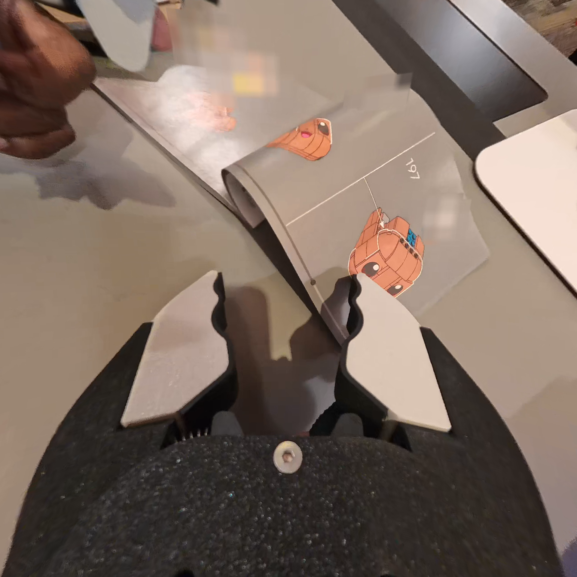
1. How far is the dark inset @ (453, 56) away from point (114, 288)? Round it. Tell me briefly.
Estimated: 15 inches.
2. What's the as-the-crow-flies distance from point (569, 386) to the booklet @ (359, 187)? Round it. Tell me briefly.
That's roughly 7 inches.
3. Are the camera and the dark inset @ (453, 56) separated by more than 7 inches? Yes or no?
yes
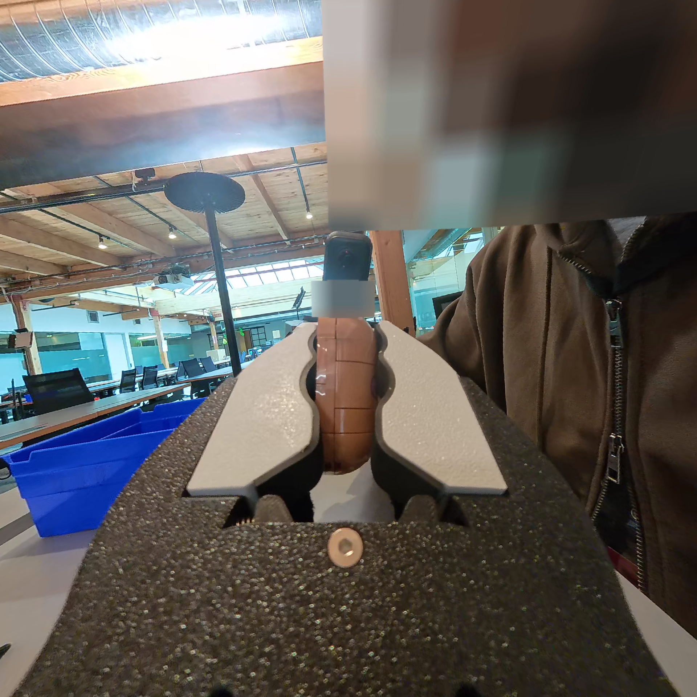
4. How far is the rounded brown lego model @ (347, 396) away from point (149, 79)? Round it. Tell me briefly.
Estimated: 111 inches.
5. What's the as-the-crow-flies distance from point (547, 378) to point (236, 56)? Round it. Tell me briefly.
That's roughly 102 inches.
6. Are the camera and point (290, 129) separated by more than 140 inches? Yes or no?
no
